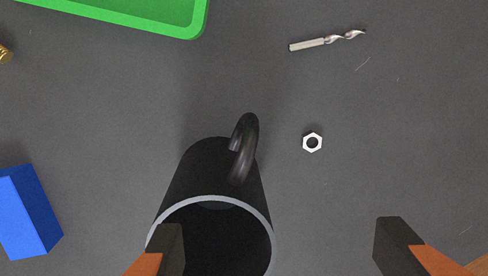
Which is in closer range of the fingertips, the spot at x=221, y=152 or the drill bit? I'd say the spot at x=221, y=152.
Would a 20 cm advance of the TCP along its approach vector fall short of the box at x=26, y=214? (Y/N) N
Left/right offset of the box with respect to the end effector? Use centimetres. Approximately 18.7 cm left.
In order to align with the nut, should the arm translate left or right? Should be right.
camera view, up or down, to get the fingers pointed at the spot at x=276, y=88 Go up.
If the gripper moves 9 cm in the direction it points, is it still short of the spot at x=276, y=88, or not? (Y/N) Y
